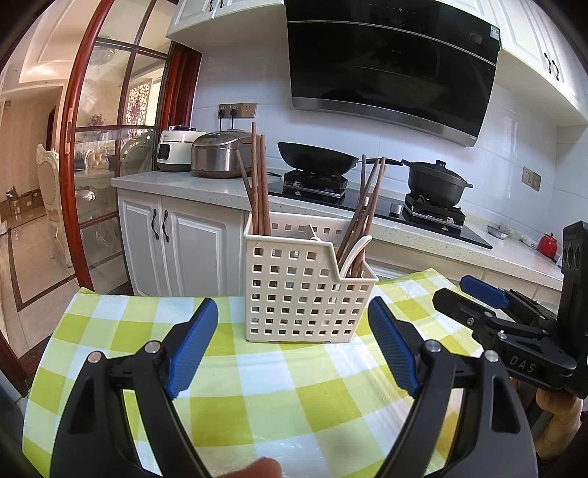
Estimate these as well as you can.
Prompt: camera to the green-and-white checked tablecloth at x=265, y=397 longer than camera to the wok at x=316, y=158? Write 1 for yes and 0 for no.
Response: 0

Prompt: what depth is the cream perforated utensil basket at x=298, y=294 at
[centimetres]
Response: about 23.8 centimetres

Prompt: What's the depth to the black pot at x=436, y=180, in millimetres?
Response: about 624 millimetres

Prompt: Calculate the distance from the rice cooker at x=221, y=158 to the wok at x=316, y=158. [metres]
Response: about 0.397 metres

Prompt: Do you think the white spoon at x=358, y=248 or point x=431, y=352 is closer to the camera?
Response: point x=431, y=352

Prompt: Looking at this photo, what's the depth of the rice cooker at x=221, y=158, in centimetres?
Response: about 83.9 centimetres

